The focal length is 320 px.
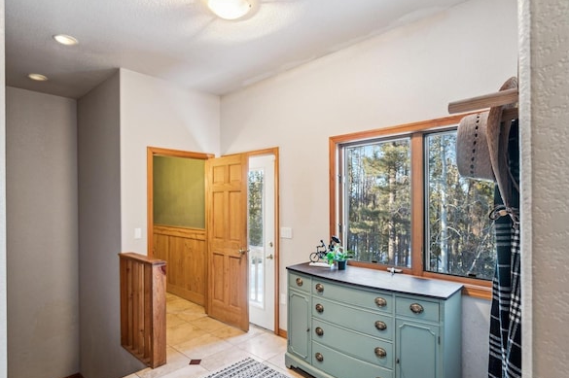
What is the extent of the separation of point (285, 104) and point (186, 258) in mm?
3070

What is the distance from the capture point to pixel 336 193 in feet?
10.4

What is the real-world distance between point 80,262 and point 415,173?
4.39 metres

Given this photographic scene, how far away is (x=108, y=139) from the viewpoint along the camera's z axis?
12.2ft

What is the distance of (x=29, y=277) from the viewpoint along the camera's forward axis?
405 centimetres

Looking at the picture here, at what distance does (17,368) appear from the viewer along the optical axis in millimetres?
3905

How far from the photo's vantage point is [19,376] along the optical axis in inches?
154

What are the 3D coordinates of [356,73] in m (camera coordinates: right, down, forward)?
(0.66, -1.07, 2.99)

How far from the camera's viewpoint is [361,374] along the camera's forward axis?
238cm

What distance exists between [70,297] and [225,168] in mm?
2779

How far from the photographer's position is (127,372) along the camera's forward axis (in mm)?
3371

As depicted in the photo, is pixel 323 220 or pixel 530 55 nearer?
pixel 530 55

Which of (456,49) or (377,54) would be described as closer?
(456,49)

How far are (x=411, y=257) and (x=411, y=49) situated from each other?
170 cm

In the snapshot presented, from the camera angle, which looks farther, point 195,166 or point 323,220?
point 195,166

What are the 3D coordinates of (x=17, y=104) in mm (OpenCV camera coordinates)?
(-3401, -1076, 4037)

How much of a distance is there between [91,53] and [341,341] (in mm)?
3473

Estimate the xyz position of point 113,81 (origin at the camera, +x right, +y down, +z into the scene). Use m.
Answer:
(-1.97, -1.24, 3.68)

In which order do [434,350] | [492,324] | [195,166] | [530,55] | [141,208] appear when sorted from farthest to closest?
[195,166] > [141,208] > [434,350] > [492,324] > [530,55]

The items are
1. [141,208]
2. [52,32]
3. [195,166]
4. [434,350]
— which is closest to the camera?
[434,350]

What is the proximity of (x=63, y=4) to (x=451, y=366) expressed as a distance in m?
3.71

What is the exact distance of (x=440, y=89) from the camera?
2.48 meters

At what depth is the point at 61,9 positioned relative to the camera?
237 cm
